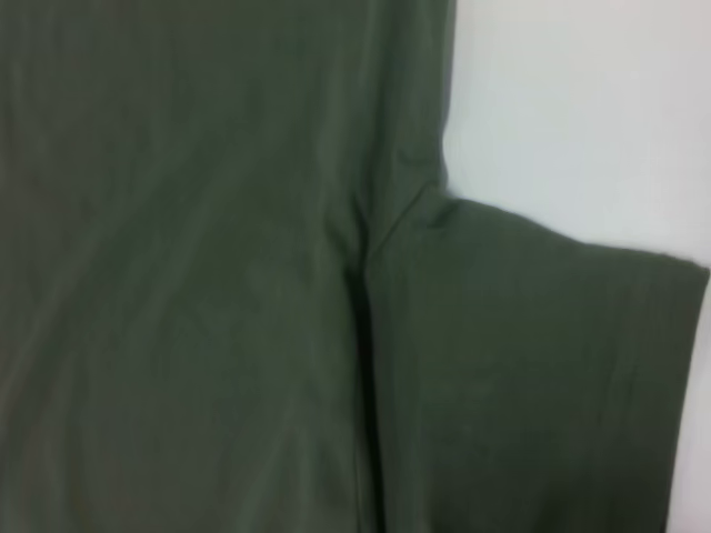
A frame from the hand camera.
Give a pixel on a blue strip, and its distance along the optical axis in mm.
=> No blue strip in view
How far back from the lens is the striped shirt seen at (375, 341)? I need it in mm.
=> Can't see any striped shirt
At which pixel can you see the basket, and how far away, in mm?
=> Not found
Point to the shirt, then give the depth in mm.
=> (190, 277), 274 mm
